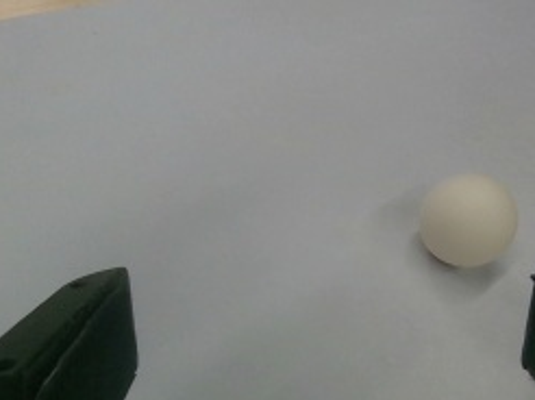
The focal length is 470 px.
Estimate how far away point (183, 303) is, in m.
0.19
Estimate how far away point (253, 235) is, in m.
0.21
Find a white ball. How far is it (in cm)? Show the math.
Pixel: (470, 207)
Opposite edges: (420, 220), (516, 220)
Span in pixels = 516 - 420 = 96 px
Physical span ~ 3.7 cm
Distance from the camera = focal length * physical span / span in pixels = 470 * 3.7 / 96 = 18.1 cm
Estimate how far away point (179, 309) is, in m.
0.18
